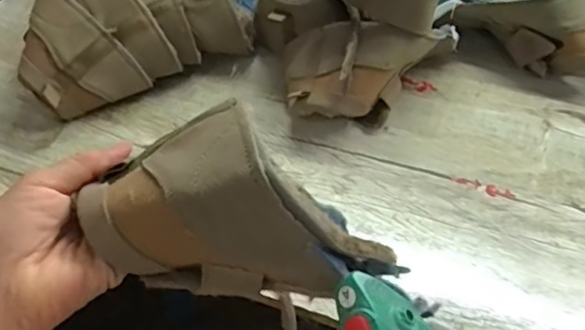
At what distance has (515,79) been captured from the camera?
2.685 ft

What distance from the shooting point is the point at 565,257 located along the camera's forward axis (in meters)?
0.61

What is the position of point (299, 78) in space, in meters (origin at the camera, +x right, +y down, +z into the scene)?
(0.008, -0.103, 0.698)

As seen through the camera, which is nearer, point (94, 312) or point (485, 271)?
point (485, 271)

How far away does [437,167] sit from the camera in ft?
2.27

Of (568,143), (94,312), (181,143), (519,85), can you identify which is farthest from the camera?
(94,312)

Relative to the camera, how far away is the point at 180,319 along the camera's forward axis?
1079mm

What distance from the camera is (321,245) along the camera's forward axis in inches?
11.24

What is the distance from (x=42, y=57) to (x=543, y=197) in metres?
0.58

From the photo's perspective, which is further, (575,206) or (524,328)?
(575,206)

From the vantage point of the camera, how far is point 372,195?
2.134ft

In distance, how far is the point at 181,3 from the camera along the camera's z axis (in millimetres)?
714

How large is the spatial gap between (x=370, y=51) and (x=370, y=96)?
0.06 metres

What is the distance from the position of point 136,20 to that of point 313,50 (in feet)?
0.69

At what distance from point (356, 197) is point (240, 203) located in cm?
37.5

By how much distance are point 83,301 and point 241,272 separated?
0.278 feet

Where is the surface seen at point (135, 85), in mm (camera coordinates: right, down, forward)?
(-192, -97, 716)

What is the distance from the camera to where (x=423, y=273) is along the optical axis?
58.2cm

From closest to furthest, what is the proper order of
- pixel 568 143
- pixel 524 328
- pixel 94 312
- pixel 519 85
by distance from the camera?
pixel 524 328 → pixel 568 143 → pixel 519 85 → pixel 94 312

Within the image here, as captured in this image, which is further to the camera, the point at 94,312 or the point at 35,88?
the point at 94,312

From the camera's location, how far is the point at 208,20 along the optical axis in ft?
2.42

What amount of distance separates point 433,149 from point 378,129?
7.0 centimetres

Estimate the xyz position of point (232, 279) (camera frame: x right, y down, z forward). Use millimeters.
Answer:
(-34, 66, 338)
